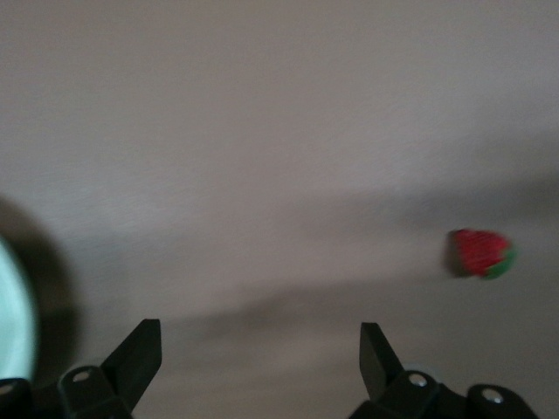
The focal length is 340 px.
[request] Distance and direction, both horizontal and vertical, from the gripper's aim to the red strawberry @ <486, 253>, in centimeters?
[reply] 14.1 centimeters to the right, 3.2 centimeters up
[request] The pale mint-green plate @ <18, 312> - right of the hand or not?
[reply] no
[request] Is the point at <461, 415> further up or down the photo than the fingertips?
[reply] down
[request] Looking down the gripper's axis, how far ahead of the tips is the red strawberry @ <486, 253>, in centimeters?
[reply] 5.5 centimeters
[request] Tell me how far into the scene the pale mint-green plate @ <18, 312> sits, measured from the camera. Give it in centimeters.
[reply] 20.5 centimeters
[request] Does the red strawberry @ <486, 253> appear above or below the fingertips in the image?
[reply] above
